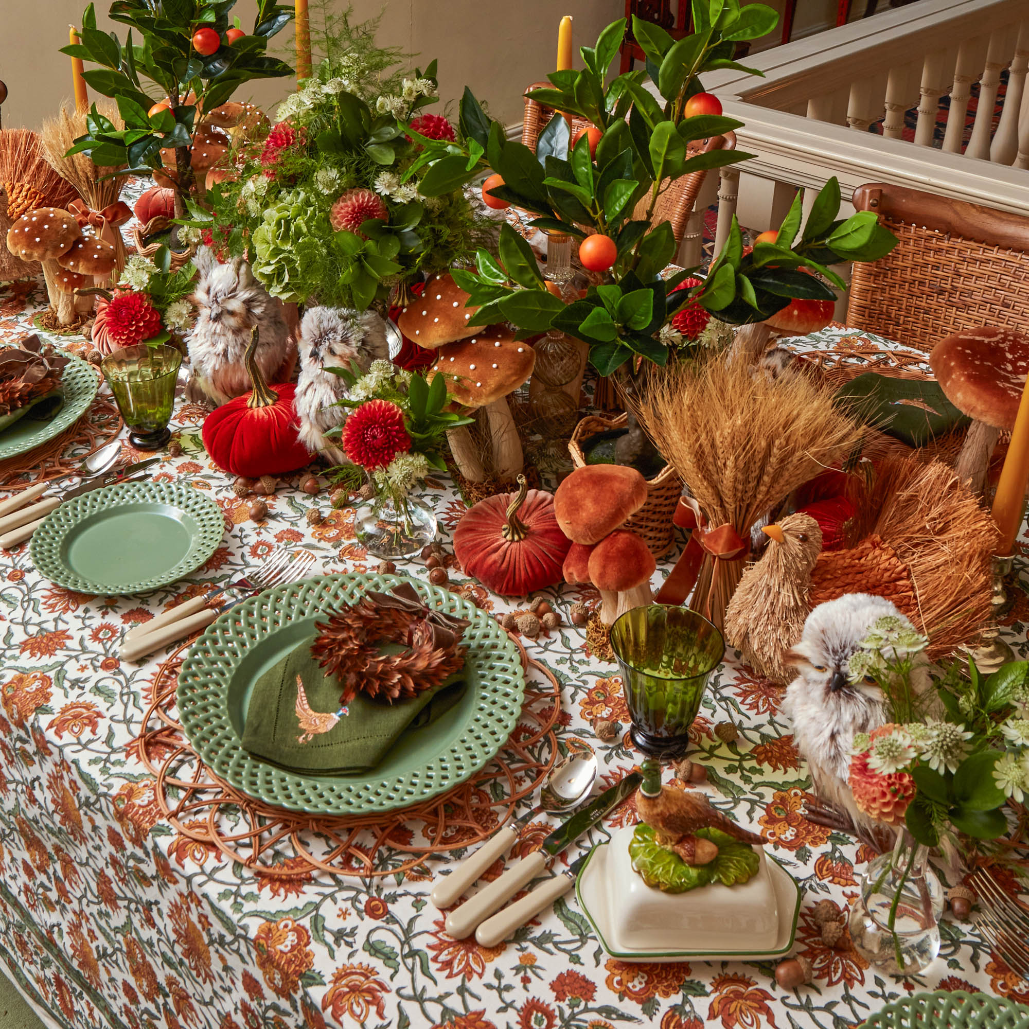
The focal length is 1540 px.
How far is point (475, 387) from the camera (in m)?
1.412
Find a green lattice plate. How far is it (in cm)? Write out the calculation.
Location: (407, 759)
Opposite edges: (179, 685), (515, 716)
Apparent span = √((515 − 179)² + (716 − 685)²) = 337 px
Real span ≈ 27.6 cm
Distance = focal length × real span / apparent span = 1540 × 27.6 / 337 = 126.1 cm
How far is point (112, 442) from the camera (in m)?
1.632
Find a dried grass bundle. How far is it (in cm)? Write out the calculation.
Location: (740, 448)
Opposite edges: (719, 625), (746, 364)
Apparent span = √((746 − 719)² + (625 − 364)²) = 262 px
Real span ≈ 21.4 cm
Distance = focal length × real span / apparent span = 1540 × 21.4 / 262 = 125.8 cm
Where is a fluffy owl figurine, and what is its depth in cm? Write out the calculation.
Location: (837, 697)
Opposite edges: (827, 823), (848, 592)
Apparent span = √((848 − 827)² + (823 − 592)²) = 232 px
Real span ≈ 17.2 cm
Distance = focal length × real span / apparent span = 1540 × 17.2 / 232 = 114.2 cm
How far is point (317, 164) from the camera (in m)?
1.488
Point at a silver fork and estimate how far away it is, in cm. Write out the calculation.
Location: (203, 613)
Opposite edges: (119, 650), (311, 553)
Apparent span = √((311 − 119)² + (650 − 553)²) = 215 px
Real span ≈ 19.2 cm
Distance = focal length × real span / apparent span = 1540 × 19.2 / 215 = 137.5 cm
